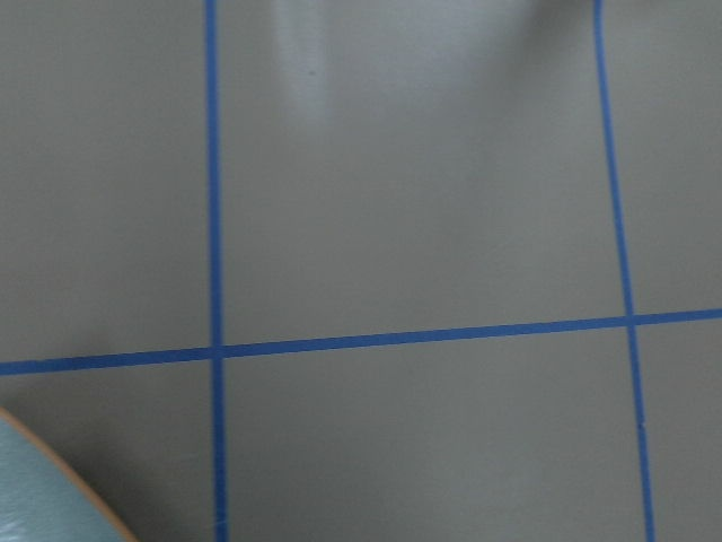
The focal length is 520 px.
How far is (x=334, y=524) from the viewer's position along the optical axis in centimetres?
44.6

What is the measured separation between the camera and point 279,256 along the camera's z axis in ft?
1.506

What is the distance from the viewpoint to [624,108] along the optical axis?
0.551m

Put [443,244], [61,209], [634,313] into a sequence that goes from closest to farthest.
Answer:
[61,209], [443,244], [634,313]

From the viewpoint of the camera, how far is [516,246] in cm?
50.8

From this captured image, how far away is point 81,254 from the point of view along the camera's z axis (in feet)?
1.396

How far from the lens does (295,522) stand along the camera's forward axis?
43.9cm

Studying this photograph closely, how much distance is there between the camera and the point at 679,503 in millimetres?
517

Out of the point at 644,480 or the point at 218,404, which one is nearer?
the point at 218,404

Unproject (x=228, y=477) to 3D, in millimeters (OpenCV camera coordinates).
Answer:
(-109, 168, 432)

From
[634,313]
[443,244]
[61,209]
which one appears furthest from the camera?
[634,313]

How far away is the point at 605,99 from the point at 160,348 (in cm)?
49.9

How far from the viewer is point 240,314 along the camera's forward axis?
44.7 cm

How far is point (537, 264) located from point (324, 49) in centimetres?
28.8

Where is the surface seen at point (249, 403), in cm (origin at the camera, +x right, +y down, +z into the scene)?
(-9.4, 11.0, 44.2)

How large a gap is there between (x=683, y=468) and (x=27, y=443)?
1.898 feet

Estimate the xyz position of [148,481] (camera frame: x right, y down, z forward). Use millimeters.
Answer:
(-170, 167, 419)

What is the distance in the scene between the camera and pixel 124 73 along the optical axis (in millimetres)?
447

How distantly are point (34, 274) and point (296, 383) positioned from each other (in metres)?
0.227

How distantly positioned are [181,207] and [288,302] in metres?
0.121

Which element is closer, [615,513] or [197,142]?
[197,142]

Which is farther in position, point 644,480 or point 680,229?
point 680,229

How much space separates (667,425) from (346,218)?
0.381 m
